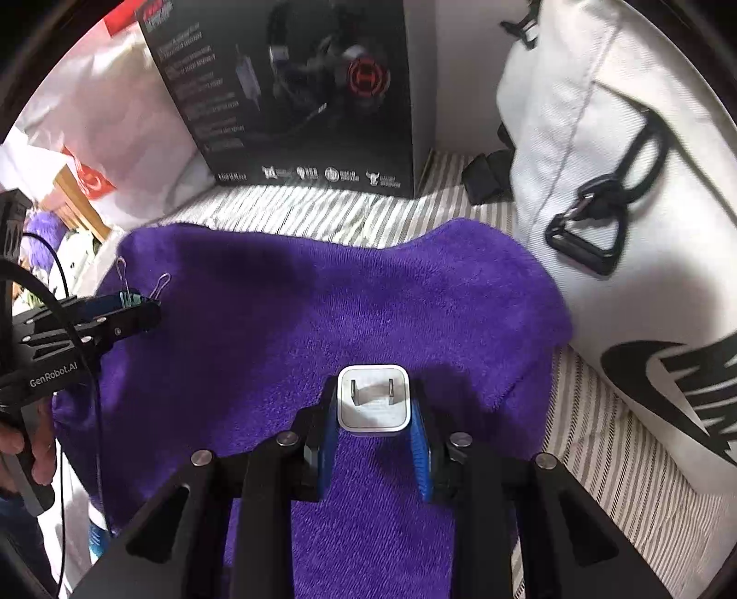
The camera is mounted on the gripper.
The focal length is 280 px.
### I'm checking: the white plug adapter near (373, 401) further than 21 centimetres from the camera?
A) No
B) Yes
A) No

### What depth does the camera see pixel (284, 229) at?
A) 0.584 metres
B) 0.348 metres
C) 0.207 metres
C) 0.207 metres

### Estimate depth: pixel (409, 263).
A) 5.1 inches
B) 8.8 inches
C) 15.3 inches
A) 5.1 inches

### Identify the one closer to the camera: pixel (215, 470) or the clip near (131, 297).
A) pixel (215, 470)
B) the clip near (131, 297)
A) pixel (215, 470)

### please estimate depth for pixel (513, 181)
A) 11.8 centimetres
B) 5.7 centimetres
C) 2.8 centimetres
A) 11.8 centimetres

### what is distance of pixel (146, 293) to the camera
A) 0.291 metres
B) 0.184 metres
B) 0.184 metres

